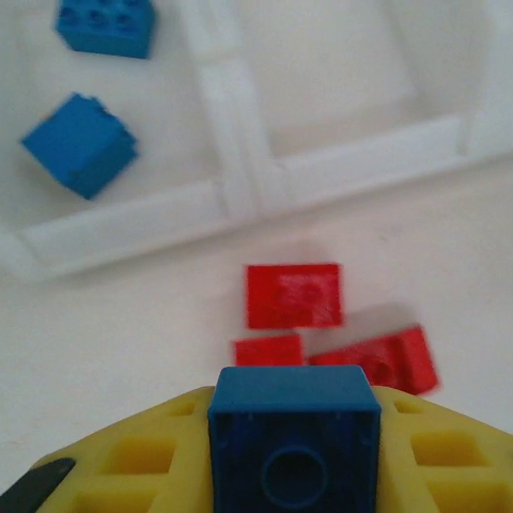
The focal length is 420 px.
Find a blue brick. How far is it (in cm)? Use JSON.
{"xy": [294, 430], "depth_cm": 6.7}
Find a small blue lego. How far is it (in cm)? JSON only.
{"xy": [82, 144], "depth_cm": 20.6}
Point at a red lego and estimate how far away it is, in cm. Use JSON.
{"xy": [393, 360], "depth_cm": 20.6}
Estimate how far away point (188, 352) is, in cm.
22.5
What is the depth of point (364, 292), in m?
0.231
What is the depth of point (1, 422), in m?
0.218
